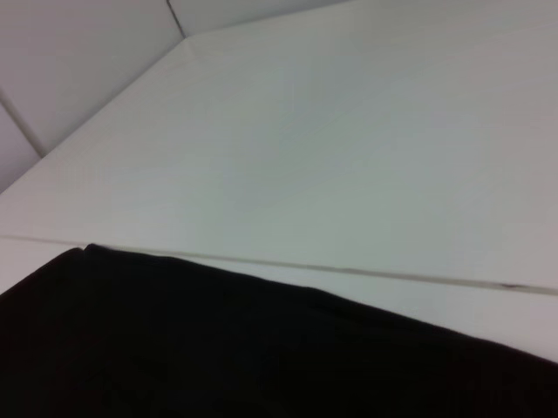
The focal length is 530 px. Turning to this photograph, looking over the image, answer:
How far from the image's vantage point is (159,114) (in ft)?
2.634

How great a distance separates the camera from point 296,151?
0.572m

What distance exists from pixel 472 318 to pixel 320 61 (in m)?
0.506

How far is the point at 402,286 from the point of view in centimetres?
36.9

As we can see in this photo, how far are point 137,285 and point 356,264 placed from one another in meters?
0.201

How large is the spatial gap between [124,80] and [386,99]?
55.8cm

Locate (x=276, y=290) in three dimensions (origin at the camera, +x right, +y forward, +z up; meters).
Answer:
(-0.006, 0.408, -0.061)

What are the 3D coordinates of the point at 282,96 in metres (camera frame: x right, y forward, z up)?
(-0.002, 0.699, 0.152)

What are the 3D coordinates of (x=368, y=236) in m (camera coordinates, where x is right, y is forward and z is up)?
(0.067, 0.422, -0.020)

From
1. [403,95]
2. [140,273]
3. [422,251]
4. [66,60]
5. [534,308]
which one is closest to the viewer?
[534,308]

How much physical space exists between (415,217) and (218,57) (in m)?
0.611

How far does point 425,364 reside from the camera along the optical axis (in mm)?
310

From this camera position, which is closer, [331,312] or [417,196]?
[331,312]

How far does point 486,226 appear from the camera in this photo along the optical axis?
386 mm

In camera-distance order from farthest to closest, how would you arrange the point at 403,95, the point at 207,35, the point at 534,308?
the point at 207,35
the point at 403,95
the point at 534,308

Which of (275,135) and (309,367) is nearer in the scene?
(309,367)

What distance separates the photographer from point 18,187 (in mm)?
772

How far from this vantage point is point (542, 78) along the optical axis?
515 millimetres

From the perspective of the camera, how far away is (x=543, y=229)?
36.6cm

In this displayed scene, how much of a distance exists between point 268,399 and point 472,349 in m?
0.126

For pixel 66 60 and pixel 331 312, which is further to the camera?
pixel 66 60

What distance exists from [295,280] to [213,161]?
0.836 ft

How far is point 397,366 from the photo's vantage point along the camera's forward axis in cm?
31.6
